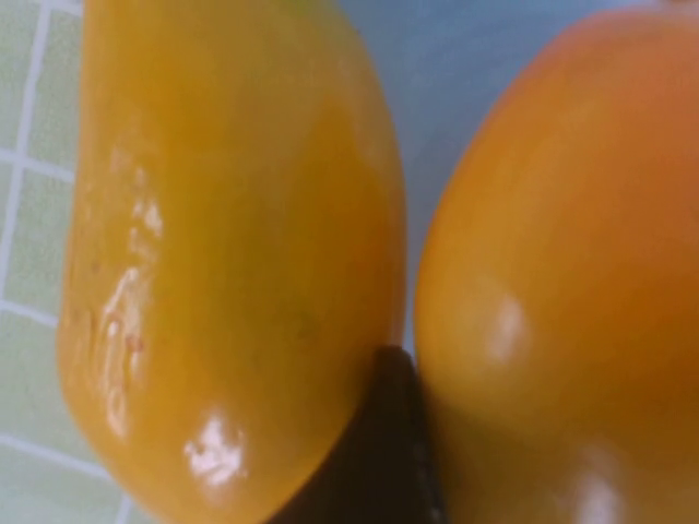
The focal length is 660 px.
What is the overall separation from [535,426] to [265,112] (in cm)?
5.9

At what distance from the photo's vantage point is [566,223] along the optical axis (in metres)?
0.08

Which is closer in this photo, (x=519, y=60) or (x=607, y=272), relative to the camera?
(x=607, y=272)

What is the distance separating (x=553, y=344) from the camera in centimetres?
8.3

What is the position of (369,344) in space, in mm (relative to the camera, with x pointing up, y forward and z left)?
(-12, 112, -4)

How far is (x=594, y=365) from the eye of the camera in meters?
0.08

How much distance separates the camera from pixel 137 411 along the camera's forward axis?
0.11 m

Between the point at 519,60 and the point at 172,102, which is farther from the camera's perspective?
the point at 519,60

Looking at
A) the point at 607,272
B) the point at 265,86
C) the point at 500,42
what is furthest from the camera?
the point at 500,42

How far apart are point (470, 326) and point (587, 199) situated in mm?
23

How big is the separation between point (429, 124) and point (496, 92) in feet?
0.05

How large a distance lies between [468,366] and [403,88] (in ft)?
0.28

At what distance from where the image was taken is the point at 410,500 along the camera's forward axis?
0.07 meters

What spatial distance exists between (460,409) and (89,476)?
0.14 meters

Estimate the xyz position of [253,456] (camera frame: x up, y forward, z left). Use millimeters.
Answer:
(-29, 106, 15)

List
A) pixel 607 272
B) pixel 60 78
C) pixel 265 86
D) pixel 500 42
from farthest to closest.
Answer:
1. pixel 60 78
2. pixel 500 42
3. pixel 265 86
4. pixel 607 272

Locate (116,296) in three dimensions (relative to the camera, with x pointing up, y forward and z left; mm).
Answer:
(-3, 104, 36)

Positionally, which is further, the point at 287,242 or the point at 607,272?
the point at 287,242

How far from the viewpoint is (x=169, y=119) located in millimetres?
99

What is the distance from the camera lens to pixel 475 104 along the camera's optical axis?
15.3 cm

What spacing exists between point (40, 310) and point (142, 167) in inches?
4.31

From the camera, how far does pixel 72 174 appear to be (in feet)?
0.59

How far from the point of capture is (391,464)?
7.8cm
